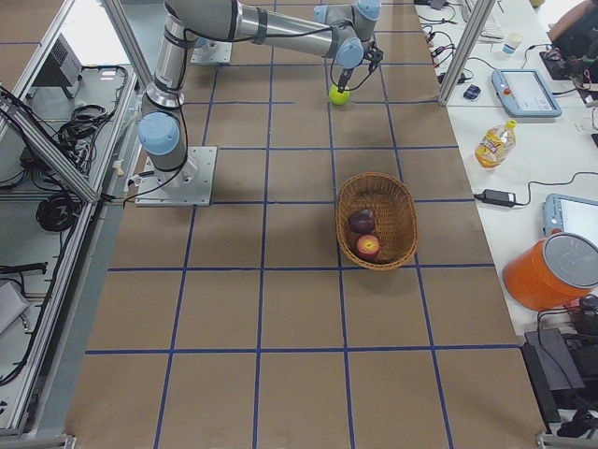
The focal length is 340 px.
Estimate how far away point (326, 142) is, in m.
1.312
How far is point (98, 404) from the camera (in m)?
0.881
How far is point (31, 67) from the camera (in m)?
1.504
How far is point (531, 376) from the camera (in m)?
0.906
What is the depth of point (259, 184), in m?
1.219
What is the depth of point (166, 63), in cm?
98.4
